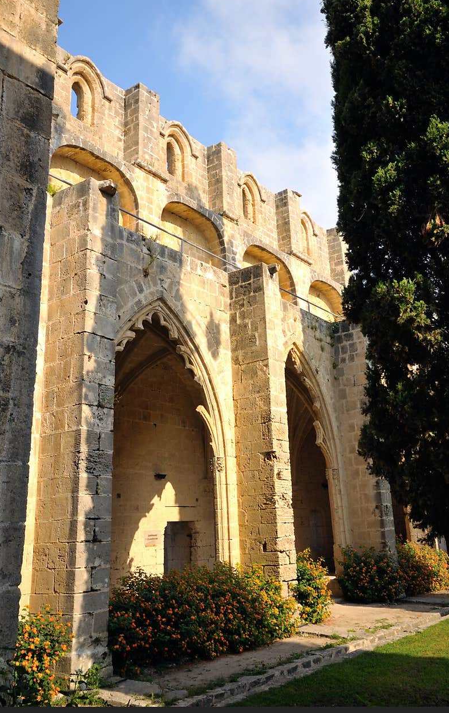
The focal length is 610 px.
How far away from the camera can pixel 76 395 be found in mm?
6678

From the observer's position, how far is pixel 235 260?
592 inches

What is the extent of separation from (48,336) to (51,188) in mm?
2085

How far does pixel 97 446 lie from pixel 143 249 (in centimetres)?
317

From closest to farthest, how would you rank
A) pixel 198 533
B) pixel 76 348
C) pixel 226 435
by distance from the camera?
pixel 76 348
pixel 226 435
pixel 198 533

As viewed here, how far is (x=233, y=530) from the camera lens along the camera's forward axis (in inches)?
361

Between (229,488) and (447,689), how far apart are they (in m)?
4.42

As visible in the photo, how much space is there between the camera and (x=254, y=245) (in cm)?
1617

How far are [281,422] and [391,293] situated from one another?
4.28m

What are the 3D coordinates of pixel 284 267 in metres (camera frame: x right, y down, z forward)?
(1.73, -2.56, 17.42)

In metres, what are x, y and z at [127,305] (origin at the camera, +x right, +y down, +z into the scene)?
(-1.31, -0.69, 8.17)

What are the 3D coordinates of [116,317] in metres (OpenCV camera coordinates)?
(-1.38, -0.50, 7.74)

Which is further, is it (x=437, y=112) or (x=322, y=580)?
(x=322, y=580)

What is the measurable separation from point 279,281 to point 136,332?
319 inches

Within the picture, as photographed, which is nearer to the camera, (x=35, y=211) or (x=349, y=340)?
(x=35, y=211)

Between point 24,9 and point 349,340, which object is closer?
point 24,9

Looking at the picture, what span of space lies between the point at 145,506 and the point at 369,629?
15.3ft

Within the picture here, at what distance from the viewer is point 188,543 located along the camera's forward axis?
40.8ft

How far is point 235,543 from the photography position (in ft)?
30.1

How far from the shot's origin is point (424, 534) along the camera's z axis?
48.5ft

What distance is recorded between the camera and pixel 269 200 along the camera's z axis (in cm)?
1800

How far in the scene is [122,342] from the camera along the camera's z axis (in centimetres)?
796

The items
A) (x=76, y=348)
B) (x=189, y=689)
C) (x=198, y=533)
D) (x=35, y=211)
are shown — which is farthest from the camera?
(x=198, y=533)
